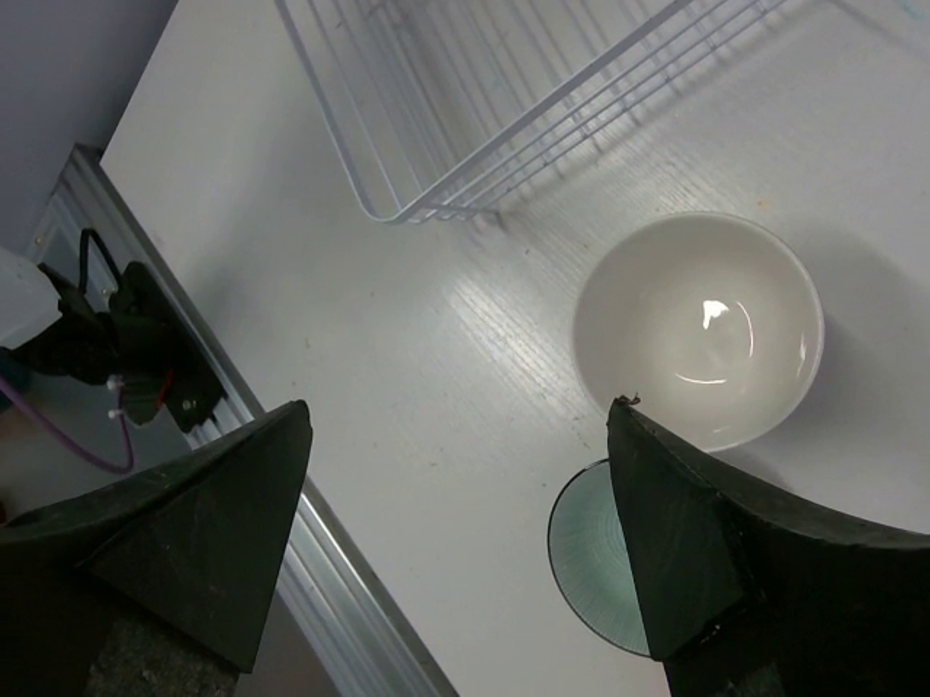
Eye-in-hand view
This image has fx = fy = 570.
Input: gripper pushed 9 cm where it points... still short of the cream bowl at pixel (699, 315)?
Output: yes
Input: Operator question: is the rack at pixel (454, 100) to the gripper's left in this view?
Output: yes
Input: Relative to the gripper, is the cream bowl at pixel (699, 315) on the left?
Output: no
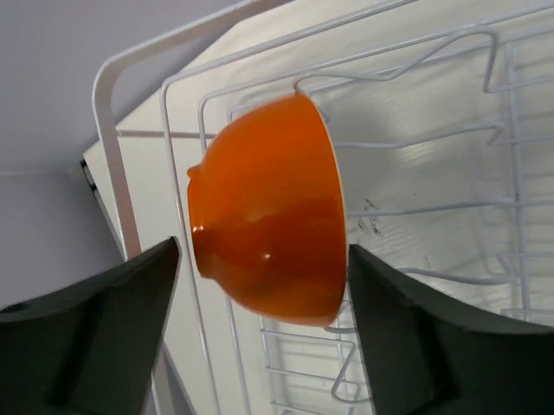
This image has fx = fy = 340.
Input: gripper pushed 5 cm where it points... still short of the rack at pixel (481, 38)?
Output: yes
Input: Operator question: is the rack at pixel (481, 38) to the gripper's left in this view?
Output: no
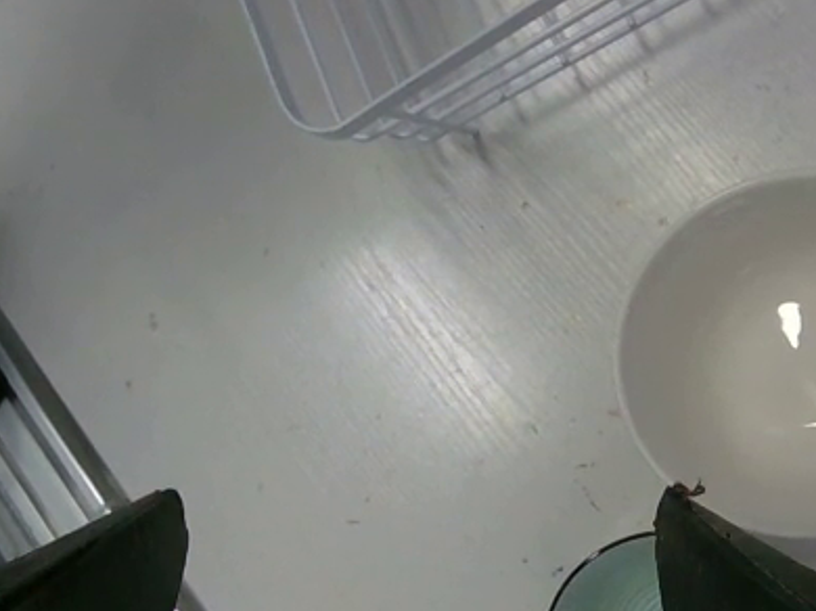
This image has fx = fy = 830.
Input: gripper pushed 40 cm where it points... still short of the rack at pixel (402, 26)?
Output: no
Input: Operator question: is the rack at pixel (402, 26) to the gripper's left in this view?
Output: yes
